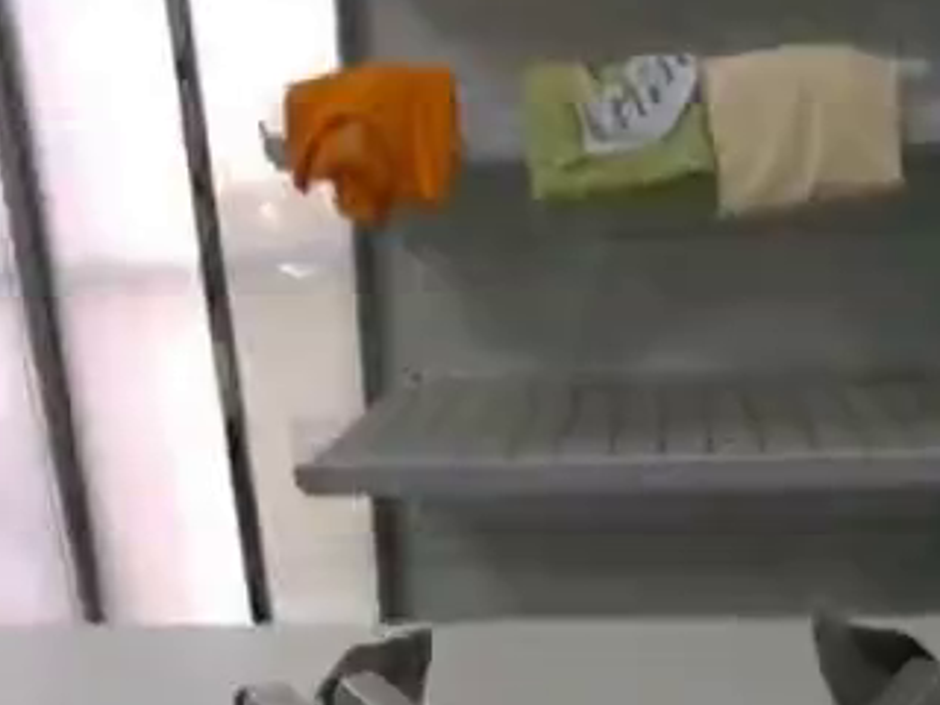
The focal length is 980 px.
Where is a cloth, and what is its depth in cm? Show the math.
Location: (803, 101)
Edge pixels: (716, 137), (899, 111)
Span in pixels = √((899 − 716)² + (137 − 111)²) = 185 px
Actual span ≈ 18.7 cm
Distance from the camera = focal length × actual span ÷ span in pixels = 980 × 18.7 ÷ 185 = 99.1 cm
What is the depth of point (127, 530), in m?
1.853
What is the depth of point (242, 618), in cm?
185.8
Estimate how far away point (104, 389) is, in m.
1.785
